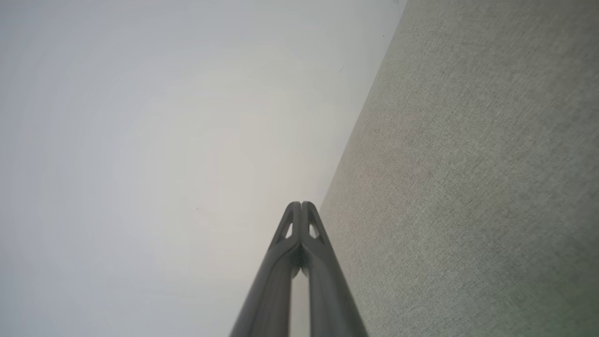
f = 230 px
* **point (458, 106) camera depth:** 181 mm.
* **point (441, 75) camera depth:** 208 mm.
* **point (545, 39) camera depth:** 124 mm.
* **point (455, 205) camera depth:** 170 mm.
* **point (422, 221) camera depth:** 200 mm.
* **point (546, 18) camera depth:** 125 mm.
